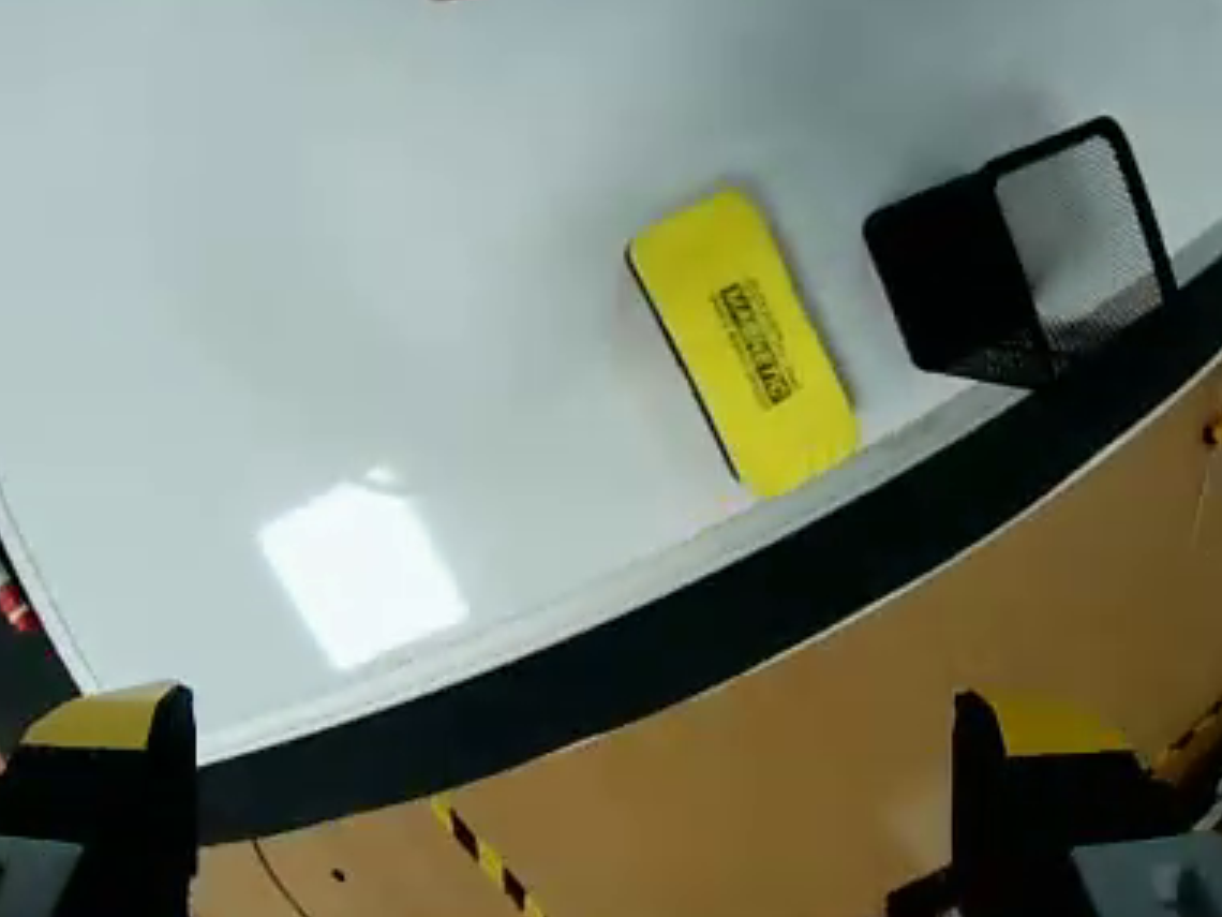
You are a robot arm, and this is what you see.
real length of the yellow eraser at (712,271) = 11 cm
